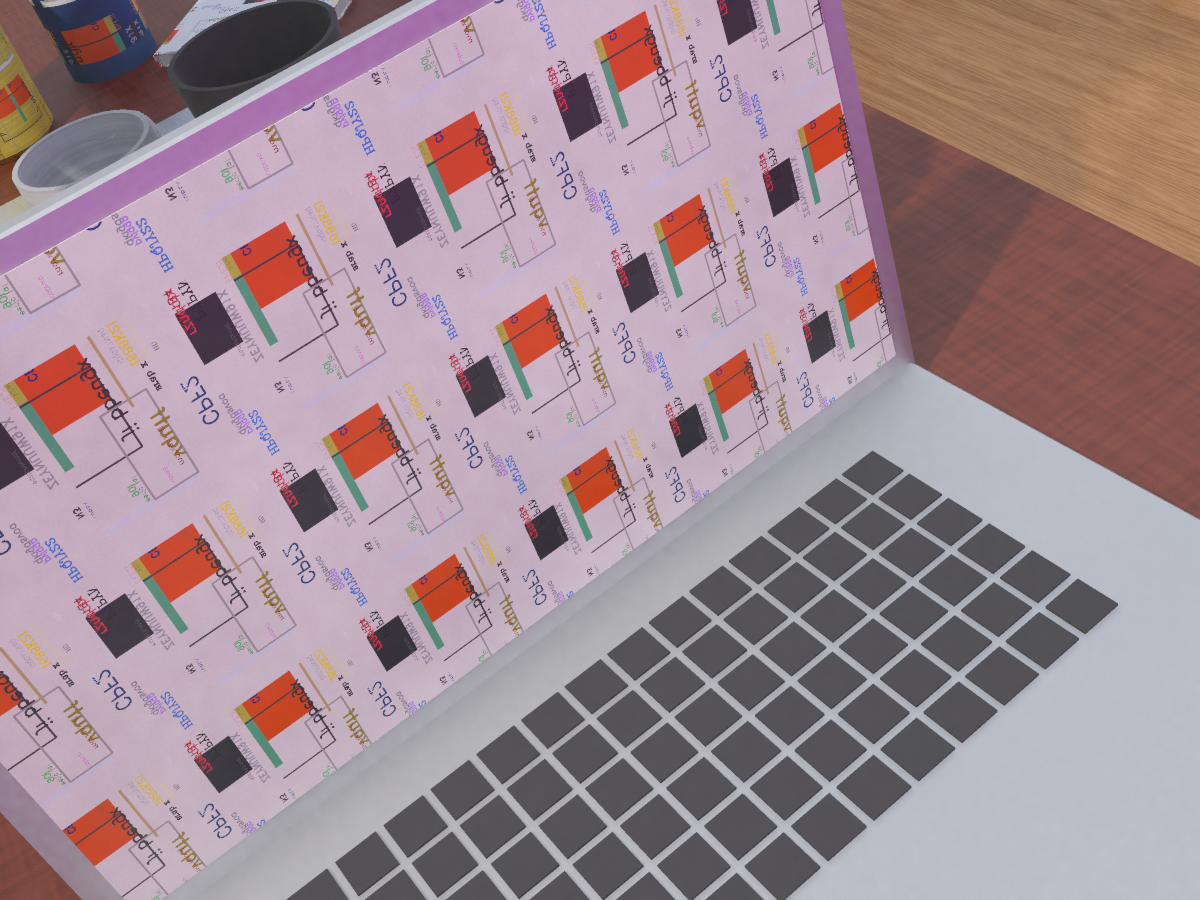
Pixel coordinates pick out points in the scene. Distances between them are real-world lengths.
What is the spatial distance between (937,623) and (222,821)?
244mm

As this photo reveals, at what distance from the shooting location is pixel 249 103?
0.360 meters

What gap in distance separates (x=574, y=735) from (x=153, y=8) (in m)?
0.817

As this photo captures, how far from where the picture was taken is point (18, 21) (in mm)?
1107

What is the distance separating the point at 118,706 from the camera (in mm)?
404

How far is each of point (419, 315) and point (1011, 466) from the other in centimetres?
22.6

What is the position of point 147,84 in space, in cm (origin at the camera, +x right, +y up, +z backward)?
(-31.8, 25.7, -95.5)

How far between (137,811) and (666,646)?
180 millimetres

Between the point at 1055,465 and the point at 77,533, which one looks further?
the point at 1055,465

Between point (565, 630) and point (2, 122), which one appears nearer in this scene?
point (565, 630)

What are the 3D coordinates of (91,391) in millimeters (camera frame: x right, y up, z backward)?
(-136, 16, -365)

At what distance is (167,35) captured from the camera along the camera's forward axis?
1.011 meters

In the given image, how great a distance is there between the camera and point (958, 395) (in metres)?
0.529

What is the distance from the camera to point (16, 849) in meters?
0.494

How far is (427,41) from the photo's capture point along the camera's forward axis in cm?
38.1

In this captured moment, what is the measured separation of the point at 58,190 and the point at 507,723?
1.224 ft

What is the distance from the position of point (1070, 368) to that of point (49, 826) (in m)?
0.404

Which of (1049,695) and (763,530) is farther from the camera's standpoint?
(763,530)

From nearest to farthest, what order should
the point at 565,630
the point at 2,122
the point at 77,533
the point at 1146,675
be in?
the point at 77,533
the point at 1146,675
the point at 565,630
the point at 2,122

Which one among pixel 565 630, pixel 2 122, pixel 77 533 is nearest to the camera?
pixel 77 533

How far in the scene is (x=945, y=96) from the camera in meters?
1.891

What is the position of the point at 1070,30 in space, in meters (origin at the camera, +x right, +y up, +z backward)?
(0.670, 0.597, -1.937)

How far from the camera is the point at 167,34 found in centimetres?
101.2
